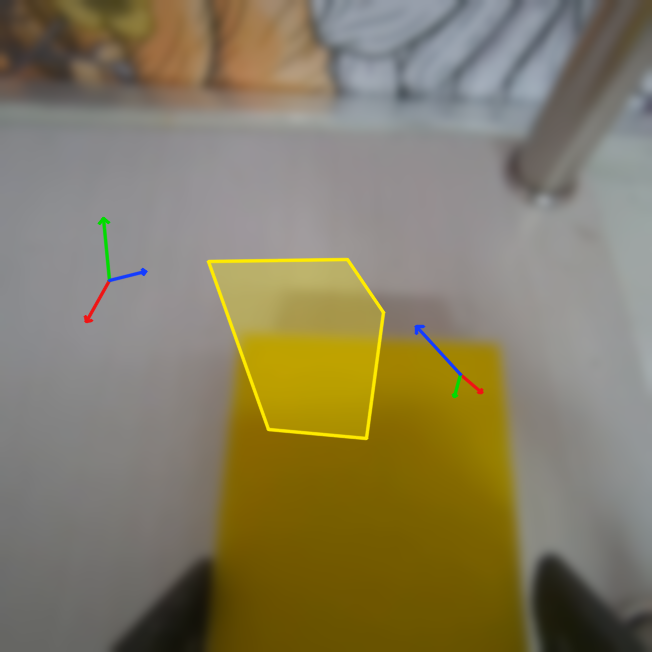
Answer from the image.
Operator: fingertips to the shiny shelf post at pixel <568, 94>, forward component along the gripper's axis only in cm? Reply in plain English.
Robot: Along where the gripper points, the separation between its tips and the shiny shelf post at pixel <568, 94> is 9.4 centimetres.
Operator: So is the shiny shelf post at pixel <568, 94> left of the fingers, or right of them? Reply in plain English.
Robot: To grasp the shiny shelf post at pixel <568, 94>, the jaws have to slide right.
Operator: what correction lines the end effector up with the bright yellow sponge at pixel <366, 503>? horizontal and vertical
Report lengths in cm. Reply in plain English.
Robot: In its own frame, the gripper should go toward the bright yellow sponge at pixel <366, 503> by 0.2 centimetres left and 1.5 centimetres up.
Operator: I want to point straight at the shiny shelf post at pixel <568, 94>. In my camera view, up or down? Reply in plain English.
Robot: To line up on the shiny shelf post at pixel <568, 94>, the camera view shows the gripper should go up.
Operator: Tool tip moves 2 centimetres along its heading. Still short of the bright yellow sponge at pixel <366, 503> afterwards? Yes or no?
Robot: no
